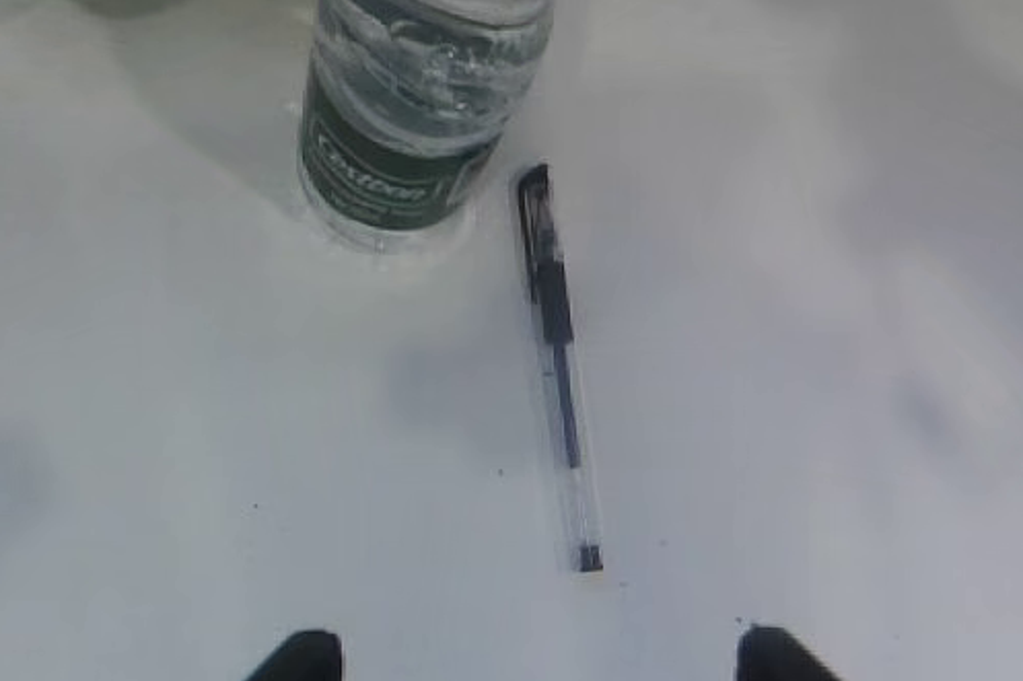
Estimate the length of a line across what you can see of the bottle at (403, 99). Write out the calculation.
True span ≈ 6.2 cm
Edges: (305, 94), (514, 105)
Span in the image = √((514 − 305)² + (105 − 94)²) = 209 px
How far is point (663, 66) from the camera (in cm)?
40.5
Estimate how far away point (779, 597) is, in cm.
37.4
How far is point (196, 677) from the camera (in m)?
0.317
